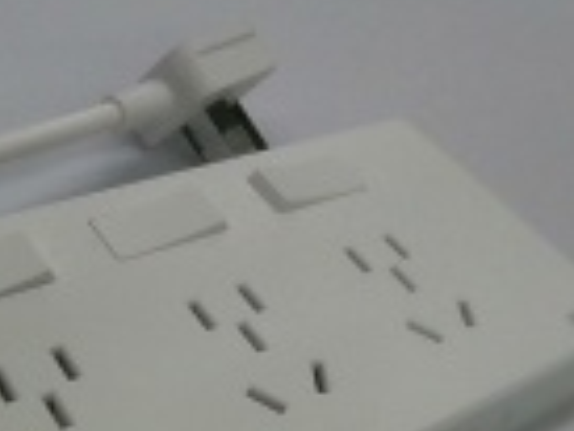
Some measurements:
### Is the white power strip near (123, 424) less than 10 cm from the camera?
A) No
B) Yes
A)

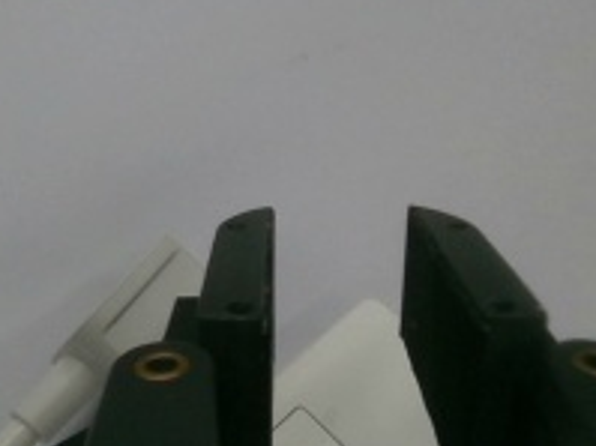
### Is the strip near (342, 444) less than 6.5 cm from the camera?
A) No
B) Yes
A)

